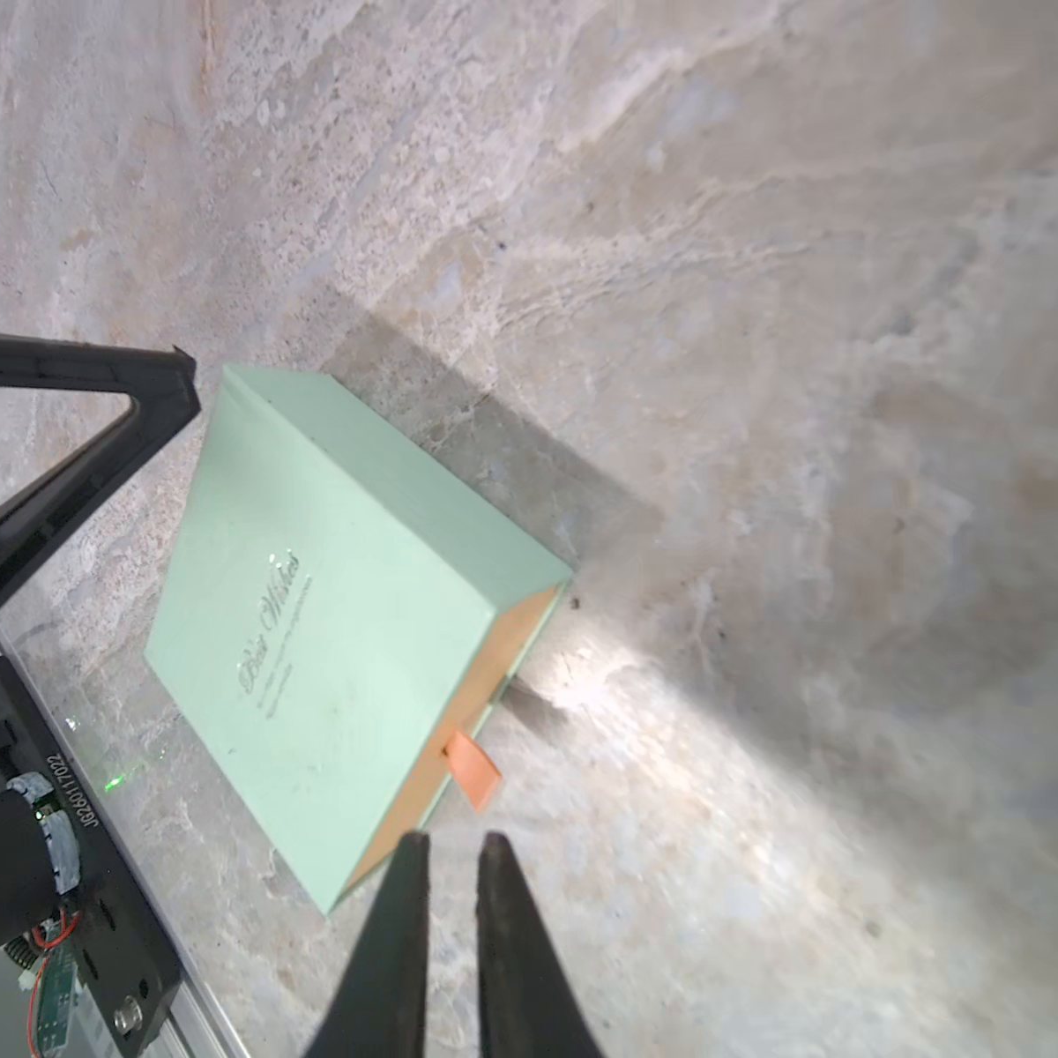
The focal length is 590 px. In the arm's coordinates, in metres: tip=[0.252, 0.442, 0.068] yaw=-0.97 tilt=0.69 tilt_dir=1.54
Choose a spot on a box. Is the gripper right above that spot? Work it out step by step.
Box: pixel (346, 622)
Where the gripper would land: (591, 746)
Offset right in the image ≈ -0.042 m
Offset up in the image ≈ 0.029 m
Image right, in the arm's axes = (cos(yaw), sin(yaw)) = (cos(-0.97), sin(-0.97)) = (0.565, -0.825)
Image up, in the arm's axes = (-sin(yaw), cos(yaw)) = (0.825, 0.565)
Move = offset right × image right + offset up × image up = -0.042 × (0.565, -0.825) + 0.029 × (0.825, 0.565) = (0.000, 0.051) m
Goal = tip + move = (0.252, 0.442) + (0.000, 0.051) = (0.252, 0.493) m
Length of the move = √(0.000² + 0.051²) = 0.051 m
Lined up (within 0.02 m)? 0.051 ≥ 0.02, so no
